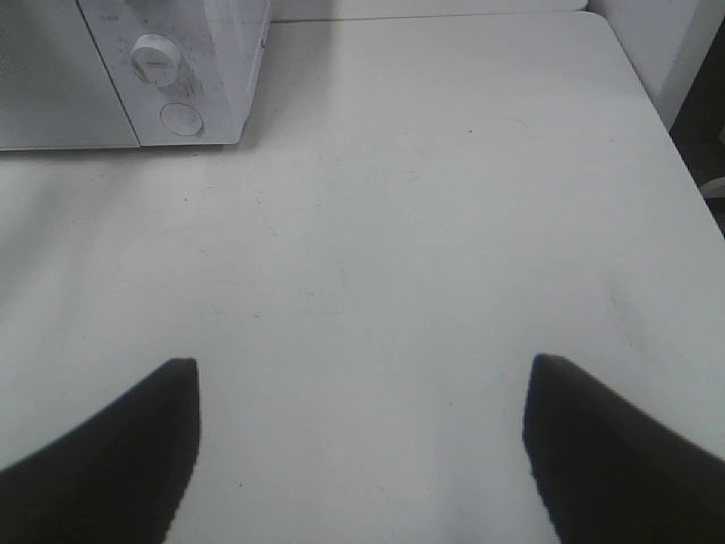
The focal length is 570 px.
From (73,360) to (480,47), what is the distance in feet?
1.69

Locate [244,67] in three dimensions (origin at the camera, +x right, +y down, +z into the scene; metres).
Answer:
(-0.111, -0.171, 0.532)

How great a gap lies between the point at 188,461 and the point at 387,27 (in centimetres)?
64.1

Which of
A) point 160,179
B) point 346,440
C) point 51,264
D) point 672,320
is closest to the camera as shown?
point 346,440

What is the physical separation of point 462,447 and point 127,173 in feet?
1.26

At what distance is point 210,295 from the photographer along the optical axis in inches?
17.27

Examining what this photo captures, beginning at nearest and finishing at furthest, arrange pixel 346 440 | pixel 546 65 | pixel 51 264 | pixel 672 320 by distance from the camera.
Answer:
pixel 346 440, pixel 672 320, pixel 51 264, pixel 546 65

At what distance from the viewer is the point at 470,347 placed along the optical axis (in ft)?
1.31

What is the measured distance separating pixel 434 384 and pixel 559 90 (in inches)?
14.23

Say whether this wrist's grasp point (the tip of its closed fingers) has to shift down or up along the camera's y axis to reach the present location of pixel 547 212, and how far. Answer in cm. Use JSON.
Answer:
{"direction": "up", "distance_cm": 6.3}

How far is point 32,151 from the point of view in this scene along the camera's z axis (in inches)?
21.81

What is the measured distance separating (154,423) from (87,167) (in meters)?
0.51

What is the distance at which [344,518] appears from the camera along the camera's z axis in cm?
33.4

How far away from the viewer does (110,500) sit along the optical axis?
0.262ft

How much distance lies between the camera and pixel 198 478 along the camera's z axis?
35.3cm

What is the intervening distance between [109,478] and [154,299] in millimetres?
381

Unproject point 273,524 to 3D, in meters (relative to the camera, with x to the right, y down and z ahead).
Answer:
(-0.052, 0.161, 0.334)

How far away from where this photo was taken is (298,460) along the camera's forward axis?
1.167 feet

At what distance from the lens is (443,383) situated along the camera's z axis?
1.260ft

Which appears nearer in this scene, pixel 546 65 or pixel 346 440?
pixel 346 440

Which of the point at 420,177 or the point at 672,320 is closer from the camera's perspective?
the point at 672,320

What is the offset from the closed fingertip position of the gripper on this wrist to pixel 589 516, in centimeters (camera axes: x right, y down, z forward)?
(3.7, 1.3, -2.6)

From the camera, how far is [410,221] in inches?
18.84

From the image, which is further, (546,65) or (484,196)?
(546,65)

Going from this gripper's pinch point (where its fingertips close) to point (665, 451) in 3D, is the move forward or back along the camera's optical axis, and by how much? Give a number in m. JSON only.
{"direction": "back", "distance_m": 0.040}

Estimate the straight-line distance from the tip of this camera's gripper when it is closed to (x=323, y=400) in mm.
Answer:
270

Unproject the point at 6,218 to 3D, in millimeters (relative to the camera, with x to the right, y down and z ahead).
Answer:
(-312, -28, 501)
